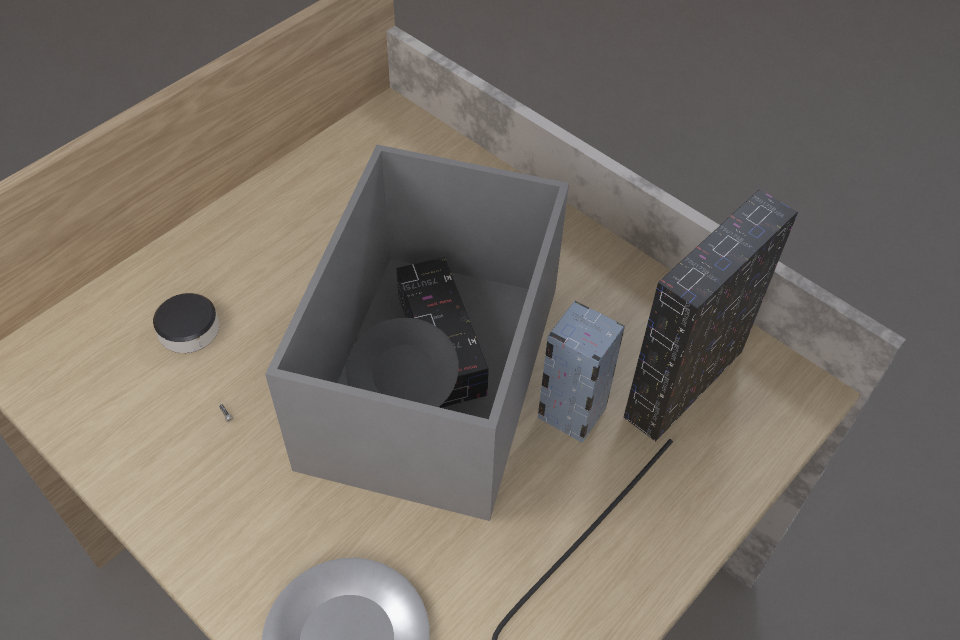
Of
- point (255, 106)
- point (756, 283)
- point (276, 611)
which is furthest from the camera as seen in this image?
point (255, 106)

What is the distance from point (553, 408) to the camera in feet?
4.119

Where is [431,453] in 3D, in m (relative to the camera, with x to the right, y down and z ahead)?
(-0.055, 0.152, 1.108)

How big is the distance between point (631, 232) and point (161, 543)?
0.788 m

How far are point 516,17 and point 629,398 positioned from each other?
195.5 centimetres

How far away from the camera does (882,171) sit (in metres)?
2.559

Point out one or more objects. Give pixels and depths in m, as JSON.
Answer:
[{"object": "box", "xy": [579, 370], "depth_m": 1.161}]

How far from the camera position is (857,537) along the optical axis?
1930 mm

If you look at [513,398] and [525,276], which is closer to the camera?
[513,398]

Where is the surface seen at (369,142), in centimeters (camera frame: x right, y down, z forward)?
(-18.2, -29.3, 161.2)

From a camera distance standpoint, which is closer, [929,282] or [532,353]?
[532,353]

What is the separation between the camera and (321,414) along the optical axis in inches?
43.50

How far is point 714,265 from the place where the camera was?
3.571 ft

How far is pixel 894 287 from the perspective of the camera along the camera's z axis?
7.613 ft

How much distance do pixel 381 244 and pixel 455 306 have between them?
15.4 centimetres

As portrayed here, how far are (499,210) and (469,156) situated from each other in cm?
31.1

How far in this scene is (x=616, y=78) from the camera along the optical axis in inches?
108.98

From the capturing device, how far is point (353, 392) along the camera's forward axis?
1.055 m
